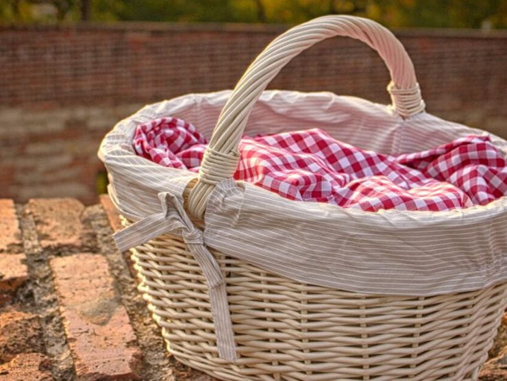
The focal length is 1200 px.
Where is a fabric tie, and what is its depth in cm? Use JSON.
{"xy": [201, 255], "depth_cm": 101.5}
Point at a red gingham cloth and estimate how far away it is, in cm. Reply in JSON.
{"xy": [342, 166], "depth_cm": 124.9}
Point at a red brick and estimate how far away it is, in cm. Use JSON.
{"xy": [94, 318], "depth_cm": 117.8}
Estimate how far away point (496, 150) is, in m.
1.246
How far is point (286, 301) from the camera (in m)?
1.013
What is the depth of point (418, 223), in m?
0.974
